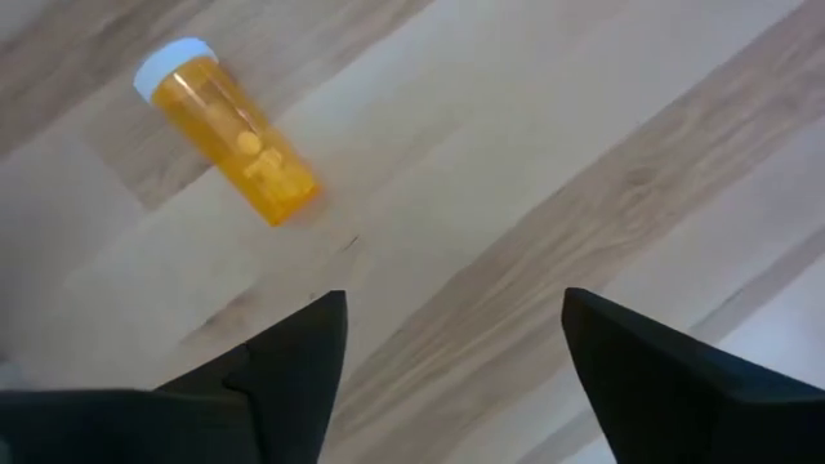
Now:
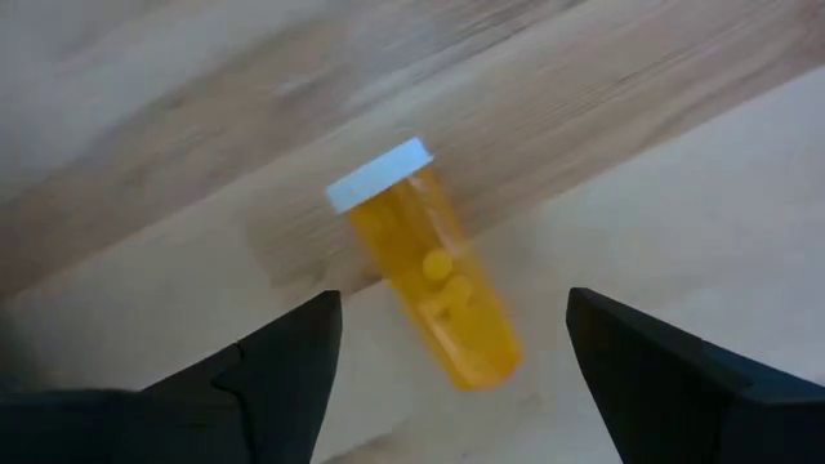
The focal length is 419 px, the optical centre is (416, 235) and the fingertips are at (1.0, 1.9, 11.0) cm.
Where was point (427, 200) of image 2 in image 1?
[220, 86]
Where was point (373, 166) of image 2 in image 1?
[159, 56]
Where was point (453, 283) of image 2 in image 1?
[264, 155]
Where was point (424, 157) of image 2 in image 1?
[202, 49]
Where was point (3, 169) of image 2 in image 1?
out of view
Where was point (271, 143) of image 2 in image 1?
[97, 71]
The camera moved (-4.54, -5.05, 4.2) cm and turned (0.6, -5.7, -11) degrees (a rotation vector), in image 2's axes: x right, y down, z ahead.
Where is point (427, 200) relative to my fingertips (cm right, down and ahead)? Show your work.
In image 1: (220, 86)
Lens distortion: small
With the camera's turn undone = (220, 86) rotated by (-0.6, 5.7, 11) degrees = (299, 67)
Shift in y = 67 − 200 = -133 px
Pixels from centre = 67 − 235 = -168 px
Depth = (focal length × move down − pixels from centre × move ahead) / shift = (419 × (-5.05) − (-168) × 4.2) / (-133) = (-2115.95 − (-705.6)) / (-133) = -1410.35 / (-133) = 10.6 cm
Right of the camera = (x − centre x) × depth / focal length = (427 − 416) × 10.6 / 419 = 0.3 cm
Down from the camera = (y − centre y) × depth / focal length = (200 − 235) × 10.6 / 419 = -0.9 cm
From the fingertips = (right, down, depth) − fingertips = (0.3, -0.9, 10.6) − (1.0, 1.9, 11.0) = (-0.7, -2.8, -0.4) cm
If I closed now, would that point be between the fingertips? no
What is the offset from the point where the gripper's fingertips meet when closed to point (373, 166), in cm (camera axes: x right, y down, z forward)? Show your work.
In image 1: (159, 56)
Lens distortion: small
With the camera's turn undone = (159, 56) rotated by (-0.6, 5.7, 11) degrees = (250, 30)
Shift in y = 30 − 166 = -136 px
Pixels from centre = 30 − 235 = -205 px
Depth = (focal length × move down − pixels from centre × move ahead) / shift = (419 × (-5.05) − (-205) × 4.2) / (-136) = (-2115.95 − (-861)) / (-136) = -1254.95 / (-136) = 9.2 cm
Right of the camera = (x − centre x) × depth / focal length = (373 − 416) × 9.2 / 419 = -0.9 cm
Down from the camera = (y − centre y) × depth / focal length = (166 − 235) × 9.2 / 419 = -1.5 cm
From the fingertips = (right, down, depth) − fingertips = (-0.9, -1.5, 9.2) − (1.0, 1.9, 11.0) = (-1.9, -3.4, -1.8) cm
If I closed now, would that point be between the fingertips? no
